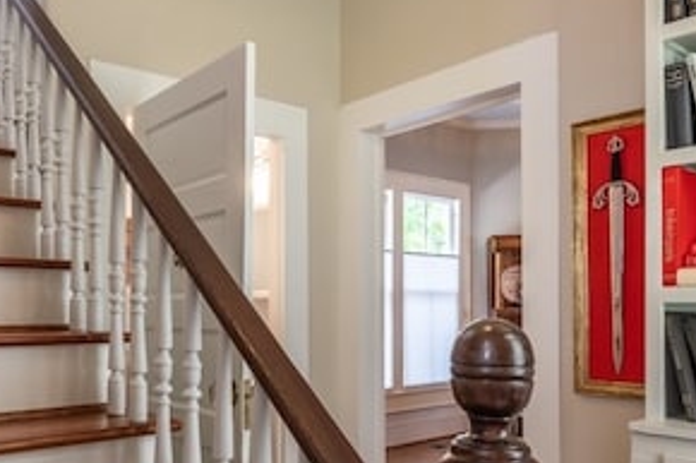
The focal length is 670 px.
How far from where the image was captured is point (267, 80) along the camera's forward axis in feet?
10.2

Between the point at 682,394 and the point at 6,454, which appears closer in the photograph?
the point at 6,454

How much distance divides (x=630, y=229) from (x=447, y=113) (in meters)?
1.01

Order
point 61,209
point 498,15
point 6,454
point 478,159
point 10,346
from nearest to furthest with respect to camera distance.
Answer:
1. point 6,454
2. point 10,346
3. point 61,209
4. point 498,15
5. point 478,159

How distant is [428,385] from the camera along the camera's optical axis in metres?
6.14

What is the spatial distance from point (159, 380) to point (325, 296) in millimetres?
1708

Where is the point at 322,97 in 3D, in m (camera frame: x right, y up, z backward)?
(-0.14, 0.62, -3.32)

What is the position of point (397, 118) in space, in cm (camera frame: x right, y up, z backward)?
(20, 48, -311)

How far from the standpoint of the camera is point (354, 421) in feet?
10.1

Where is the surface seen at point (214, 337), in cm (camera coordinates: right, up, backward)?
(-45, -36, -217)

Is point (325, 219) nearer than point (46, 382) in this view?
No

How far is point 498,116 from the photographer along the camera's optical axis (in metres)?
5.93

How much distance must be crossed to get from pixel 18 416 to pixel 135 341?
0.36 metres

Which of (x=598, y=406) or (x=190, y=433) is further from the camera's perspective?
(x=598, y=406)

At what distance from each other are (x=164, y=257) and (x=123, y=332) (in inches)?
14.8

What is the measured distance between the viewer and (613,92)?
2369 mm

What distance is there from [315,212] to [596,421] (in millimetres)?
1531

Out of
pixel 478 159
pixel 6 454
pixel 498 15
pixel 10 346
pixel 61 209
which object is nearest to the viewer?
pixel 6 454

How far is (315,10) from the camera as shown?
3352 mm

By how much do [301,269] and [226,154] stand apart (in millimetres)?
1069

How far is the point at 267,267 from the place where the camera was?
3.41 meters

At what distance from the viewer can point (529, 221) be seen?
8.39 ft

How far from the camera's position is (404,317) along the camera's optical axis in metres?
5.93
